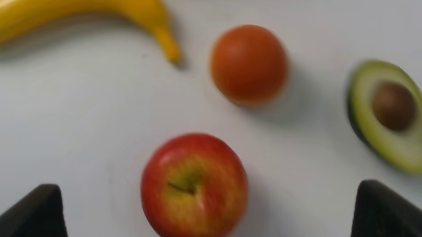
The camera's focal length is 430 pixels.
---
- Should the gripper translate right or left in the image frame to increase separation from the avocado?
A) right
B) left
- B
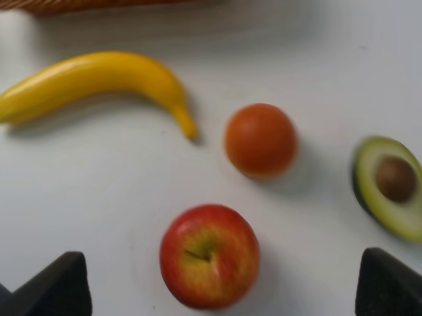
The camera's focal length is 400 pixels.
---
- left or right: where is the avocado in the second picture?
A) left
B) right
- B
